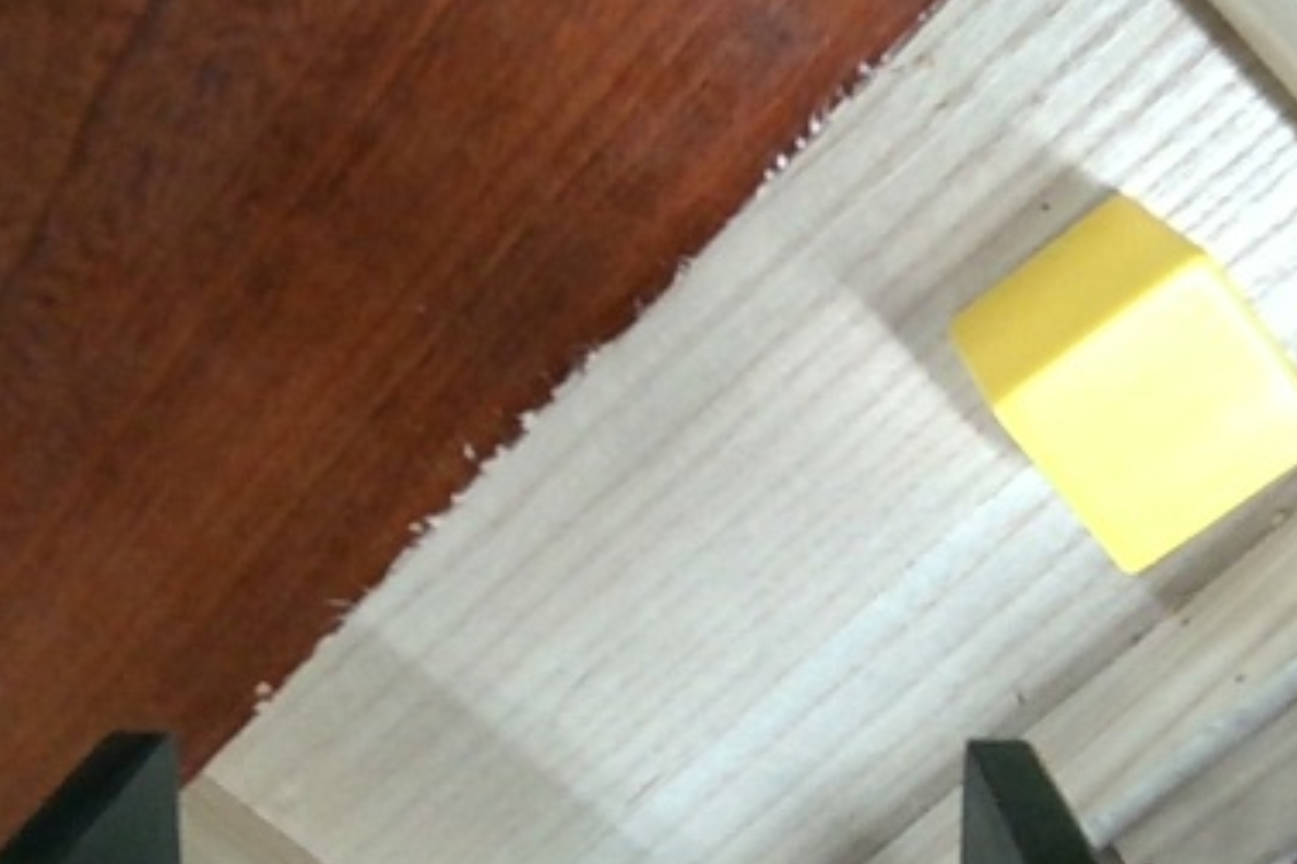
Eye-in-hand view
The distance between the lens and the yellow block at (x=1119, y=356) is 25 cm.
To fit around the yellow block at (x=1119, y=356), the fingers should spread 5 cm.
